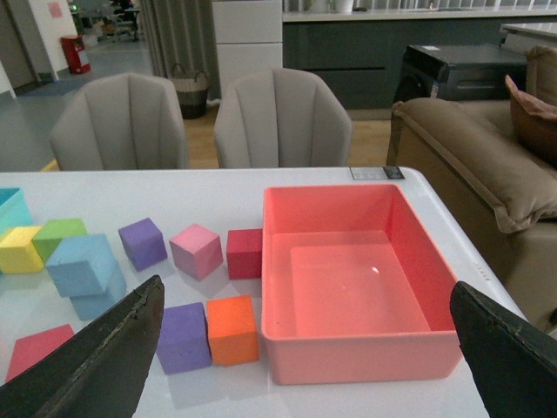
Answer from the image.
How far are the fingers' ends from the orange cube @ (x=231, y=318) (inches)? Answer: 14.4 inches
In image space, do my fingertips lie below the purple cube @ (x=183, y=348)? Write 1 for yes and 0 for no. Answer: 0
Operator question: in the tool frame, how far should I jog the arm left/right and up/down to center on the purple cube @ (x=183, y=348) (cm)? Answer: 12.5 centimeters to the left and 28.3 centimeters down
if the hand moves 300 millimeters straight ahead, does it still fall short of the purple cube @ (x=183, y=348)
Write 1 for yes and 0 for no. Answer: 0
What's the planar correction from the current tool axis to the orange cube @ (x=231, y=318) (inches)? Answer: 2.7 inches to the left and 10.6 inches down
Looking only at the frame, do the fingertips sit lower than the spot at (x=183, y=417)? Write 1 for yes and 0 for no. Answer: 0
